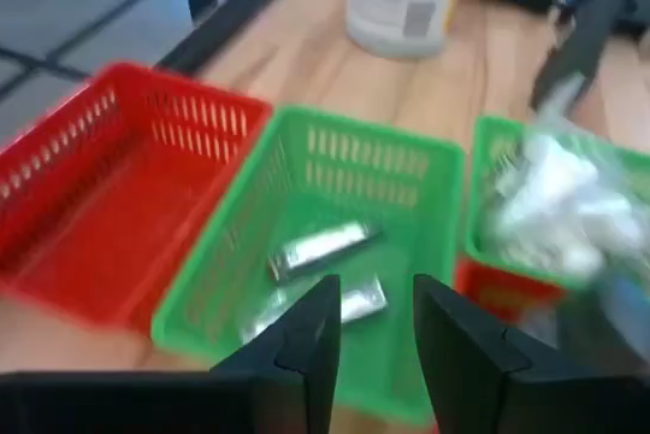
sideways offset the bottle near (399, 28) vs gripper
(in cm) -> 3.7 to the right
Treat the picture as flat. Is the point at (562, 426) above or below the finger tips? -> below
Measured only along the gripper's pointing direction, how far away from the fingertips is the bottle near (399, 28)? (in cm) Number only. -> 29.7
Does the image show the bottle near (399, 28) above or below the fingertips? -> above
